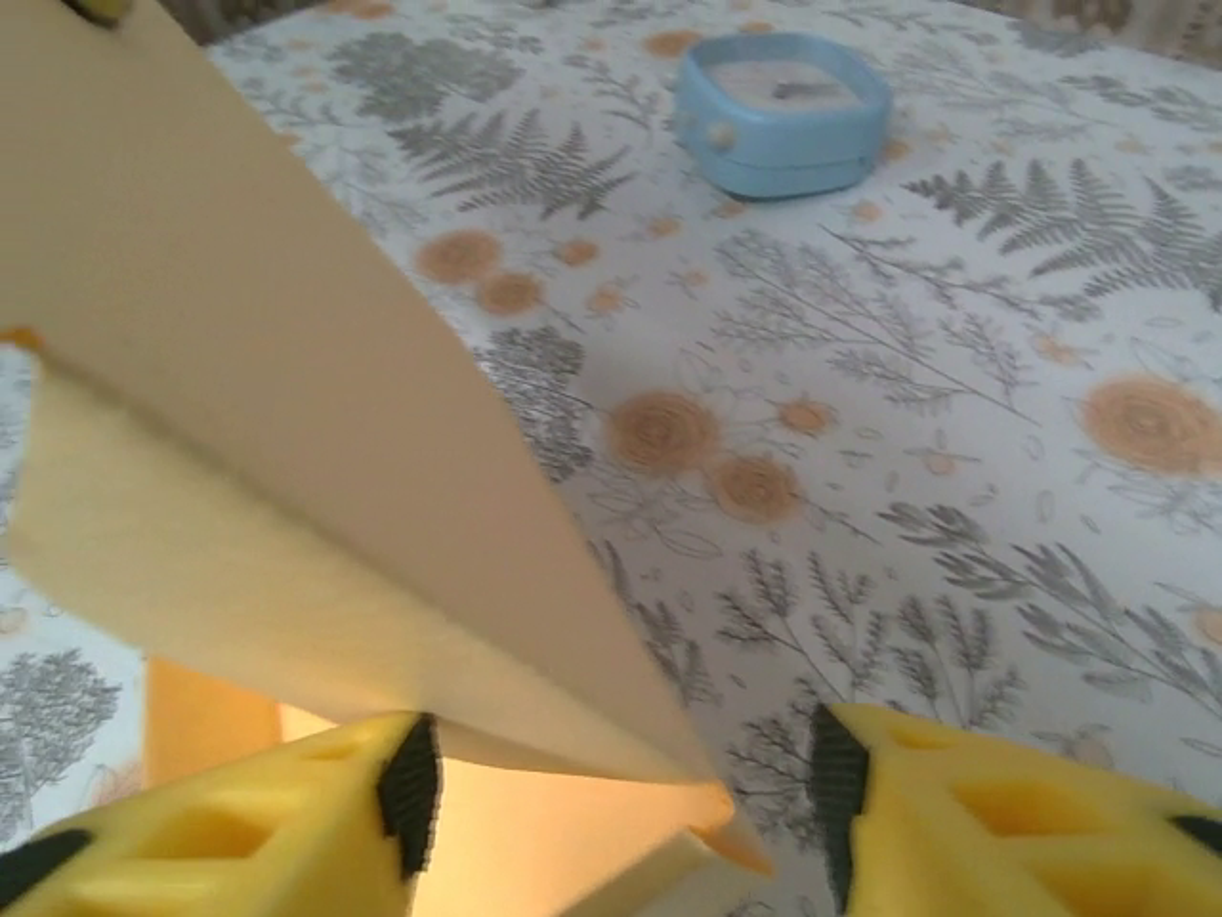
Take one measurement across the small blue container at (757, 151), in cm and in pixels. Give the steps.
True span: about 9.8 cm
Edges: (676, 115), (888, 115)
Span in the image = 888 - 676 = 212 px
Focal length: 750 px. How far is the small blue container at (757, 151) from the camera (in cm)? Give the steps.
Distance from the camera = focal length * true span / span in the image = 750 * 9.8 / 212 = 34.7 cm
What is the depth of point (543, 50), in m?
0.488
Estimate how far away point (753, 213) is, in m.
0.356
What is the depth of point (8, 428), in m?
0.305
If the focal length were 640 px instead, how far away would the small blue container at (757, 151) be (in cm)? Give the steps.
Distance from the camera = focal length * true span / span in the image = 640 * 9.8 / 212 = 29.6 cm
